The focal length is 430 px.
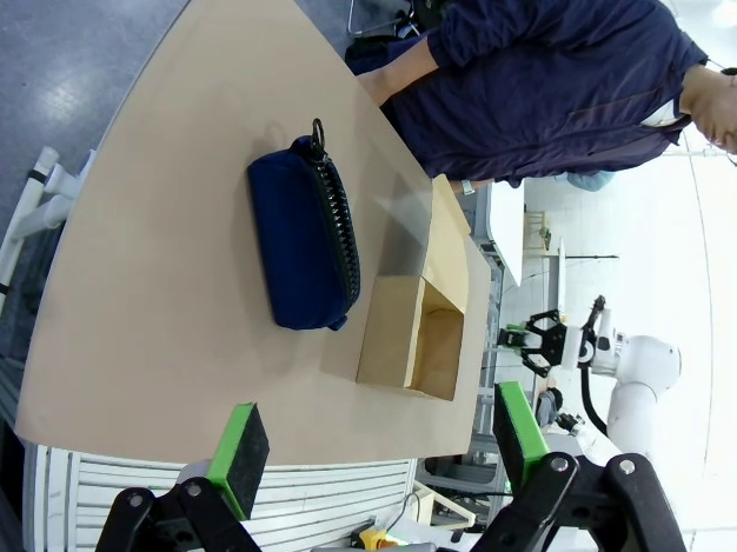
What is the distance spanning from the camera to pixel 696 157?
3813 millimetres

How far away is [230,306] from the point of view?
1.469ft

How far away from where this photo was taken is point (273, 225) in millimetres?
464

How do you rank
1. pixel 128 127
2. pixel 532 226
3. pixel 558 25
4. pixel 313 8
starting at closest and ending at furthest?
pixel 128 127
pixel 558 25
pixel 313 8
pixel 532 226

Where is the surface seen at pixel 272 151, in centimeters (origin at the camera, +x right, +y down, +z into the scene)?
(-11.8, -15.4, 50.0)

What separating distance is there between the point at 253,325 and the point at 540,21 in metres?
0.701

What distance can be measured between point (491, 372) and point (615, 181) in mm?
2652

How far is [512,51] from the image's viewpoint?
28.06 inches

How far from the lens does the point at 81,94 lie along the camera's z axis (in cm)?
101.5

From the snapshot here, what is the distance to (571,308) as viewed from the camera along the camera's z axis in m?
4.140

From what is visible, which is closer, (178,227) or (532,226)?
(178,227)

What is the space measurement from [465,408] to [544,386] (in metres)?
1.625

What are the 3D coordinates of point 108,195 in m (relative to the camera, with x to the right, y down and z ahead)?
(-0.227, -0.071, 0.321)

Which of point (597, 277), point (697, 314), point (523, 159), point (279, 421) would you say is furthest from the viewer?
point (597, 277)

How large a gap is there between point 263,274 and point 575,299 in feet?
14.200

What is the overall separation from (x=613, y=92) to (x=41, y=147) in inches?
56.18

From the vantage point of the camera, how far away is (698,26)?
10.077ft

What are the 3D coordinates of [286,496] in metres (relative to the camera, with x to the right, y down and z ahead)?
(-0.152, 0.407, 0.706)

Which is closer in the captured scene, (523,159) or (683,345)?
(523,159)

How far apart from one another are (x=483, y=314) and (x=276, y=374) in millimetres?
890

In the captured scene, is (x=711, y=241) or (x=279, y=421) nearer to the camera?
(x=279, y=421)

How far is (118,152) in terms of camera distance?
0.325 m

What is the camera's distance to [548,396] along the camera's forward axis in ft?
8.070
